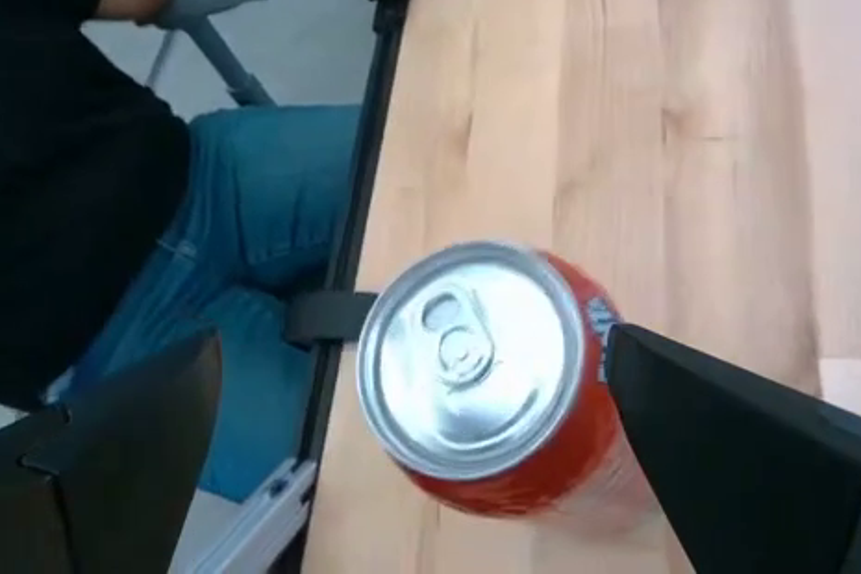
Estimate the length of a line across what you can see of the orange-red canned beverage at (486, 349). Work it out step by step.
Actual size ≈ 6.0 cm
Endpoints: (465, 246), (520, 516)
Size in pixels = √((520 - 465)² + (516 - 246)²) = 276 px
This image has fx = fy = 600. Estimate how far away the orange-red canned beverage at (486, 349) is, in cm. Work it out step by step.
Depth = focal length × actual size / size in pixels = 600 × 6.0 / 276 = 13.0 cm
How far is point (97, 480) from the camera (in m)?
0.066
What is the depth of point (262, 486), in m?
0.279
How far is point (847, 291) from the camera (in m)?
0.199
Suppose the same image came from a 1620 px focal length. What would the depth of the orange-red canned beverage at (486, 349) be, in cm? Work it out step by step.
Depth = focal length × actual size / size in pixels = 1620 × 6.0 / 276 = 35.2 cm
